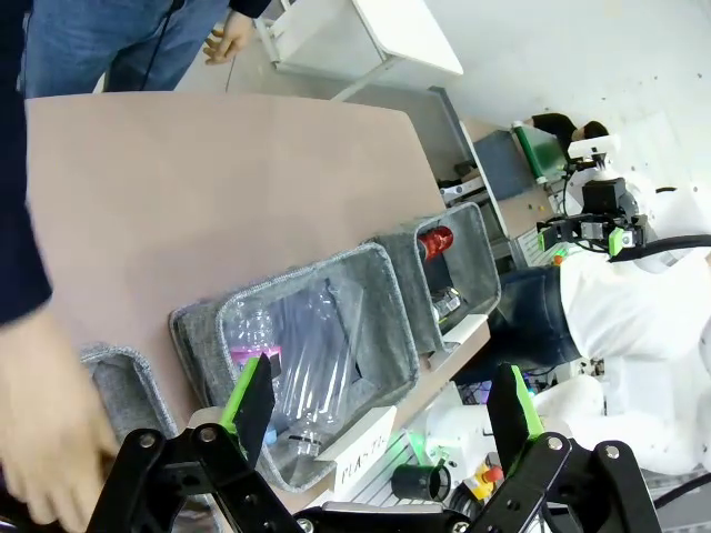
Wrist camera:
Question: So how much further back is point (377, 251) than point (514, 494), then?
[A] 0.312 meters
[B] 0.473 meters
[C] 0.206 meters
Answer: B

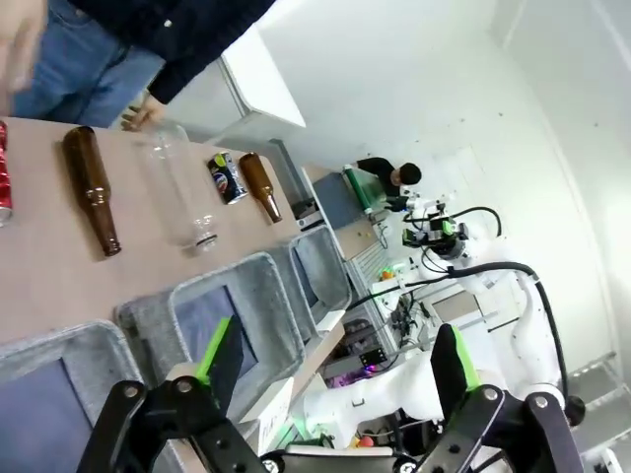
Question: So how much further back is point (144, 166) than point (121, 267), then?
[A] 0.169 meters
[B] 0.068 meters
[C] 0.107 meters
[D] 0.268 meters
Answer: C

